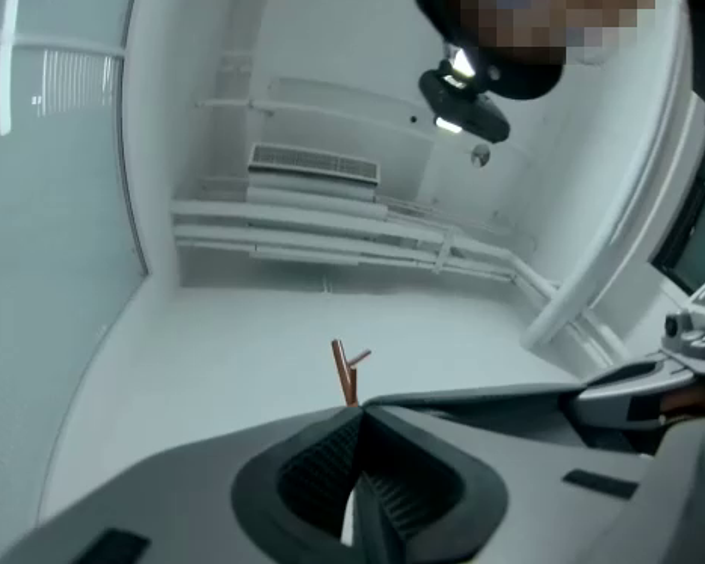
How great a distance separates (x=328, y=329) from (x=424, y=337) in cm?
62.7

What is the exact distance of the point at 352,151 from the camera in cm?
165.7

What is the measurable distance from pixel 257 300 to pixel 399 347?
3.000 feet

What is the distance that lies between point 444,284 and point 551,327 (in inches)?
38.16

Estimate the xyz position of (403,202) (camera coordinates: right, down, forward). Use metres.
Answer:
(0.396, -0.623, 1.723)

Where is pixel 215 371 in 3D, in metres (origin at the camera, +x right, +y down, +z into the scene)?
(-0.653, 0.415, 0.943)

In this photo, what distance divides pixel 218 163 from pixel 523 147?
8.566ft

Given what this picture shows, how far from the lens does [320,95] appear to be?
1.410 m

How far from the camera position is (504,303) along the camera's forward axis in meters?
1.972

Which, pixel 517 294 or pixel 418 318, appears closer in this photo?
pixel 418 318

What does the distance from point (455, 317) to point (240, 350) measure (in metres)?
1.475

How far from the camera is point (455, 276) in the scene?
2.148 metres

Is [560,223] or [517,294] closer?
[560,223]

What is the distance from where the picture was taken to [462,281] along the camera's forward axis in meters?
2.112

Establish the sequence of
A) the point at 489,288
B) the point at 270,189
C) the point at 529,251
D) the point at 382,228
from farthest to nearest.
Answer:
the point at 489,288 > the point at 529,251 > the point at 382,228 > the point at 270,189

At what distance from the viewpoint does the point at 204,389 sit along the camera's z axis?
86.2cm

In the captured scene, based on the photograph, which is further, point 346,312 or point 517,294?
point 517,294

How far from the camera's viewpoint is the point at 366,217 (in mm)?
1431

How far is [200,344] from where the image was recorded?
3.388 ft

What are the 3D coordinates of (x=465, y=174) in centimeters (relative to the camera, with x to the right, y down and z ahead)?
(98.3, -96.5, 180.1)

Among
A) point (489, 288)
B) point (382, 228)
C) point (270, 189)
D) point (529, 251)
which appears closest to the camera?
point (270, 189)

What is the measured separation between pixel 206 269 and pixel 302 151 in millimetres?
1027

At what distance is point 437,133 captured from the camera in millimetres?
1499
